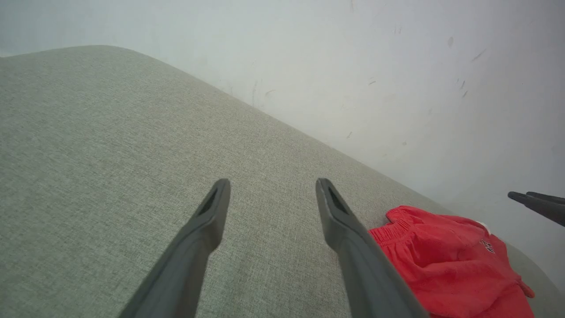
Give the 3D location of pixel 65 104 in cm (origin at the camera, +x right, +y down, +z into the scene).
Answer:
(-22.6, -5.0, 22.1)

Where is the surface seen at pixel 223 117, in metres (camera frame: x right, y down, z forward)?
(-0.085, -0.052, 0.323)

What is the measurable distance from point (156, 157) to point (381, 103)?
0.460m

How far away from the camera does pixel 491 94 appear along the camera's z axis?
42.7cm

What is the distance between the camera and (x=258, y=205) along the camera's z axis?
0.215 meters

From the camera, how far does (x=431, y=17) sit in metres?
0.390

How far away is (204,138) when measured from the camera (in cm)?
26.3

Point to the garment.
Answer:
[446,260]

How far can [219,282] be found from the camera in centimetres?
15.3

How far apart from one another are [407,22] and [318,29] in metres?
0.168

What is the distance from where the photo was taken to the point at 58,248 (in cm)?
13.2

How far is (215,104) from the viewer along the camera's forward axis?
1.157ft

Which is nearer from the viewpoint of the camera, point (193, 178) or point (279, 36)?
point (193, 178)

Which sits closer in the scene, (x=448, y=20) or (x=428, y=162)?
(x=448, y=20)

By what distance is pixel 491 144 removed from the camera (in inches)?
18.73

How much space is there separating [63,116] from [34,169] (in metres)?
0.073

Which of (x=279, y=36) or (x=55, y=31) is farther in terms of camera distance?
(x=55, y=31)

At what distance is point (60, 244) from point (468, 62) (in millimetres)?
624
